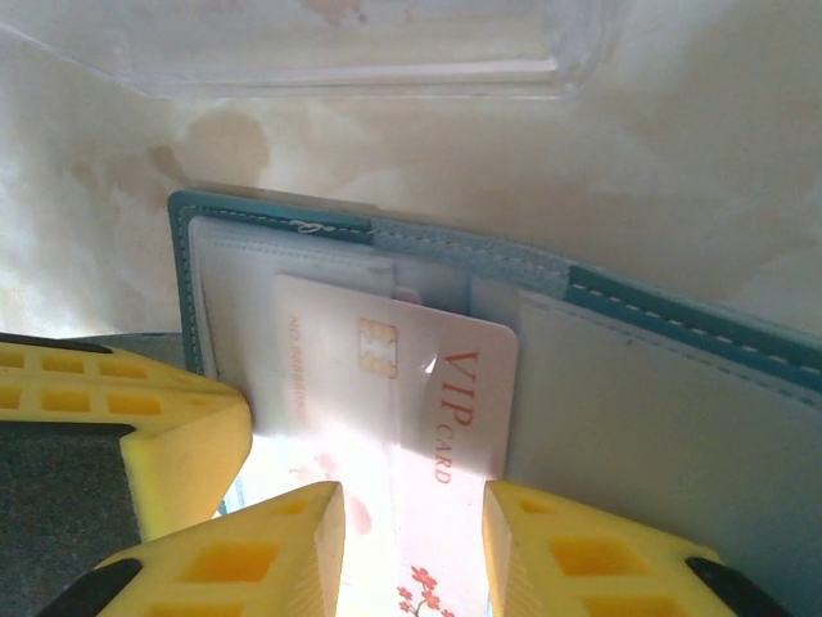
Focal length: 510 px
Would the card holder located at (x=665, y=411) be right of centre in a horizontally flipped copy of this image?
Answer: no
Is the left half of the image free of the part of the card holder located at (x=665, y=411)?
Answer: yes
